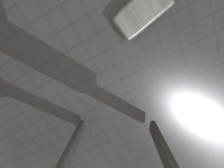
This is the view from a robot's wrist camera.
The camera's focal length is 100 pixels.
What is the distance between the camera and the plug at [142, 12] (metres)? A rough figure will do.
Somewhere near 0.06 m.

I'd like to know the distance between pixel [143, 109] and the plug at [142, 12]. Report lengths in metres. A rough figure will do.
My estimate is 0.08 m.

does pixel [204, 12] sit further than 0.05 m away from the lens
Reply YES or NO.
YES

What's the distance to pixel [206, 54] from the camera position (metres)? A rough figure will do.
Roughly 0.08 m.

